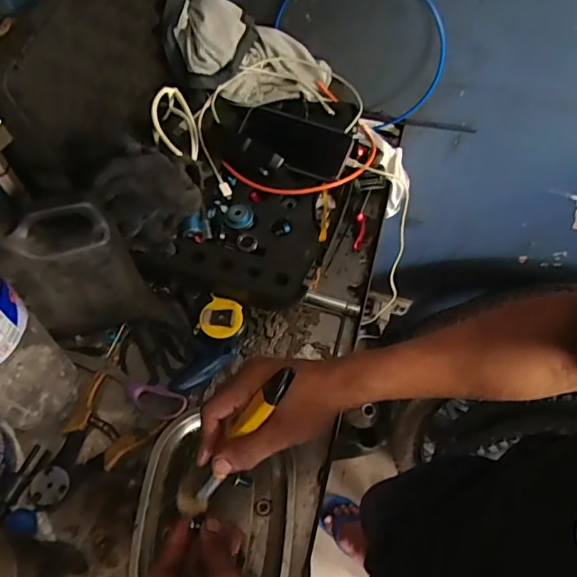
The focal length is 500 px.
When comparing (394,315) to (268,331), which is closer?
(268,331)

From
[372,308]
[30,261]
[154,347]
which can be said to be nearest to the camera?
[30,261]

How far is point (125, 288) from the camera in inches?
22.02

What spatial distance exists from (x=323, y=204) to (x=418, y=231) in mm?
359

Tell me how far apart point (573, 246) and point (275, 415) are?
2.609 feet

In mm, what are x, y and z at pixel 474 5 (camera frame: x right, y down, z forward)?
(242, -368, 651)

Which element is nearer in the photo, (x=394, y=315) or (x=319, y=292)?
(x=319, y=292)

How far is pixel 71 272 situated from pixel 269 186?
0.879ft

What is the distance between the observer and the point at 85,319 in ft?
1.87

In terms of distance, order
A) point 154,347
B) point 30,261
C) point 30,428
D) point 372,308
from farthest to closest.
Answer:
1. point 372,308
2. point 154,347
3. point 30,428
4. point 30,261

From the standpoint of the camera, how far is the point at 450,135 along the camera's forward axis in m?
0.81

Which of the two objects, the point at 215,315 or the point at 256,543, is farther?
the point at 215,315

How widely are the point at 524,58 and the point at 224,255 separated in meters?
0.49

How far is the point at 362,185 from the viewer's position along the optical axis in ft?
2.40

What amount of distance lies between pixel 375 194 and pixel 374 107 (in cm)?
16.5

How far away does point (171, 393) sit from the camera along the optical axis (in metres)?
0.56

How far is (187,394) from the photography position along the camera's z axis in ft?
1.90

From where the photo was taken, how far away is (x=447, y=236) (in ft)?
3.31

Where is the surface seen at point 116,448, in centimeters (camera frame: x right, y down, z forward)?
(-18.6, 17.3, 54.1)

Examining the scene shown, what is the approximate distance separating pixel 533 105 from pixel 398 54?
0.21 meters

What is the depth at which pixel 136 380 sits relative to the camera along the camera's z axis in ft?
1.92

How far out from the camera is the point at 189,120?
68.6 cm

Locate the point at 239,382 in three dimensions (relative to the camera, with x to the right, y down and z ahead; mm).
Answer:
(-41, 80, 425)
